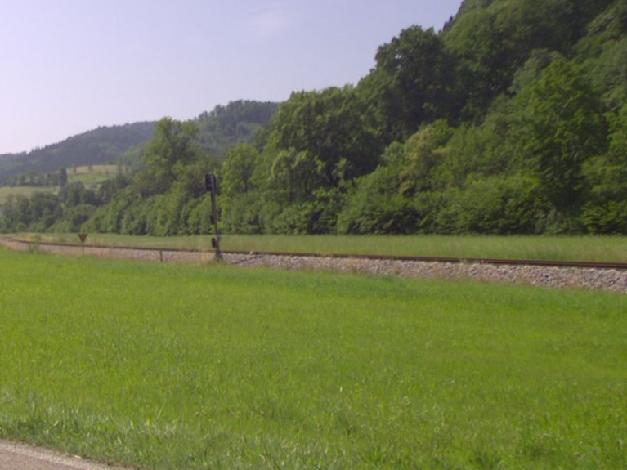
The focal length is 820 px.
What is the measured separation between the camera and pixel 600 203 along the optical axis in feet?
218

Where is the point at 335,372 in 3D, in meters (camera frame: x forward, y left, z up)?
(11.28, -0.24, -1.79)

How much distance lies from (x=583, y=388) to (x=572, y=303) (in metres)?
10.6

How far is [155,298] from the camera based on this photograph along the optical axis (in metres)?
23.2

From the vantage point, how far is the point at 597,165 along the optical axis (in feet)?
261

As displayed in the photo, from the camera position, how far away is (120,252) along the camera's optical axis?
58583 mm

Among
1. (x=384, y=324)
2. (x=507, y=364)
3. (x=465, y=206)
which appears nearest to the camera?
(x=507, y=364)

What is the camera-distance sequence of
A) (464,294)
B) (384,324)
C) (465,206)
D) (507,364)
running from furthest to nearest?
1. (465,206)
2. (464,294)
3. (384,324)
4. (507,364)

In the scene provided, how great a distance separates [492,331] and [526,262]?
17390 mm

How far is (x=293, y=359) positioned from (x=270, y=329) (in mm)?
3760

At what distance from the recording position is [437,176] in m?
84.4

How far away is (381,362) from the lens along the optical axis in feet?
39.6

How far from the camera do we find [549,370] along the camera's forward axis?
12.0m

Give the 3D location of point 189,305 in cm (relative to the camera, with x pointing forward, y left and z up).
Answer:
(2120, 325, -179)

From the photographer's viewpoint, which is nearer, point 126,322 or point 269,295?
point 126,322

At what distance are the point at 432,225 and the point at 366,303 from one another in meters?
58.6

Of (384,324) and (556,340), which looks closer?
(556,340)

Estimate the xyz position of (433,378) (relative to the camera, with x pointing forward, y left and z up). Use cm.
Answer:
(1074, -141, -174)

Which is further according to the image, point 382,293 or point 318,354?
point 382,293

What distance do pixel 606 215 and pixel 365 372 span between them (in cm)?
5845

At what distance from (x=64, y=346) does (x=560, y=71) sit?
62.4 meters

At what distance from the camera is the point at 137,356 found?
41.0 feet

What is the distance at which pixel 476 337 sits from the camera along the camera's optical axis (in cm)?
1494
